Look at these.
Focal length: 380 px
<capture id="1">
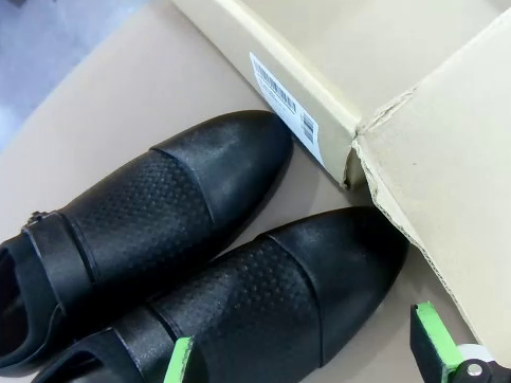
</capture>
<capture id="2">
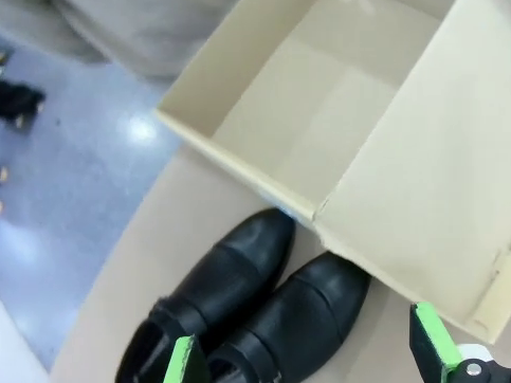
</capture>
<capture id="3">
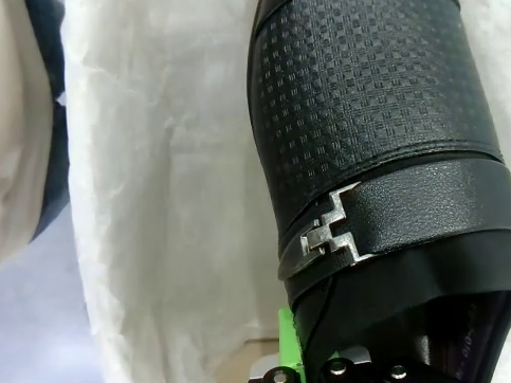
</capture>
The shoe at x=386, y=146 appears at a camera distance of 10.7 centimetres.
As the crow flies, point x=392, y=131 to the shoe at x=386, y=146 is 0.5 centimetres.
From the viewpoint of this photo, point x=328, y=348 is 10.5 centimetres away.
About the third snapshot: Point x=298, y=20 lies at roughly 12.3 centimetres from the camera.
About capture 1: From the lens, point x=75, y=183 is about 29.2 centimetres away.
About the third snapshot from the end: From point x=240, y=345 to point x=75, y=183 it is 19.6 centimetres.
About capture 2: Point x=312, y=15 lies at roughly 50.7 centimetres from the camera.
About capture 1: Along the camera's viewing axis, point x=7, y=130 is 145.4 centimetres out.
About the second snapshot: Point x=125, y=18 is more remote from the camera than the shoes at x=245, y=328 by 11.4 centimetres.
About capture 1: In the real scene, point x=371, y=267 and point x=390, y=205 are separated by 8.7 centimetres, point to point.
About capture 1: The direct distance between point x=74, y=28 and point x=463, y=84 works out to 174.3 centimetres.
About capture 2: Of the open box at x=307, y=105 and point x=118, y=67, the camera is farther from point x=118, y=67.
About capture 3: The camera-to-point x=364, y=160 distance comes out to 10.8 centimetres.
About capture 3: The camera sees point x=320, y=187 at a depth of 11.4 centimetres.
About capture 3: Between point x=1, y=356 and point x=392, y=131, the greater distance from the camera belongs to point x=1, y=356.
